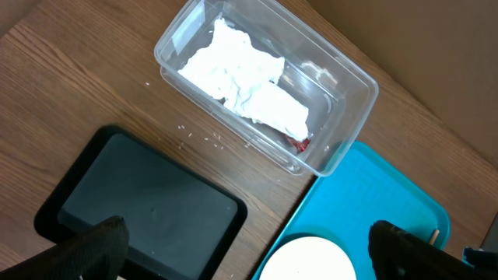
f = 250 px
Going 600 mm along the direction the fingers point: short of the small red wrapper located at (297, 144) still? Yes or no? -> No.
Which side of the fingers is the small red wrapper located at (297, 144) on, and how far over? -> Right: 8.2 cm.
